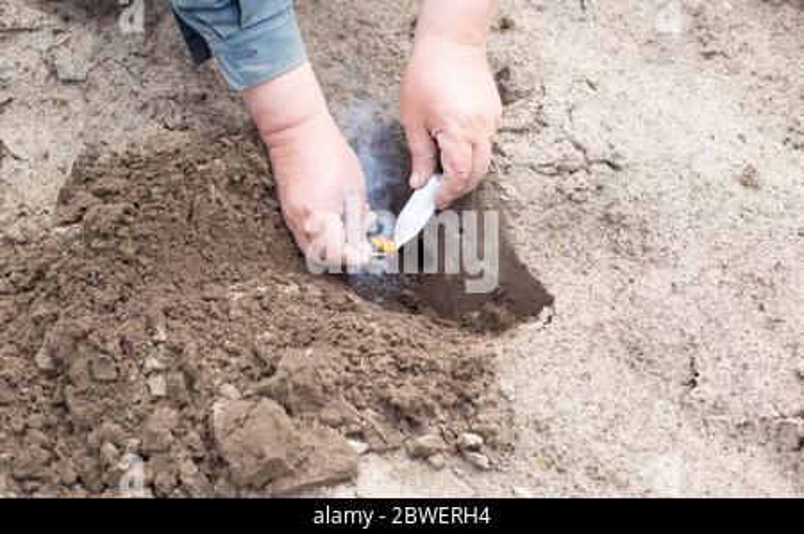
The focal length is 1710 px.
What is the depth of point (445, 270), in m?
1.368
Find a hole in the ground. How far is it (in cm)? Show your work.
Location: (458, 281)
Opposite edges: (347, 118), (510, 327)
Span in the image = sqrt((510 - 347)^2 + (327 - 118)^2) = 265 px
True span: about 21.0 cm
Depth = focal length * true span / span in the image = 1710 * 21.0 / 265 = 135.5 cm
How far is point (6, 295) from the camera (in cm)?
129.2
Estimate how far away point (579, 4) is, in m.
1.521
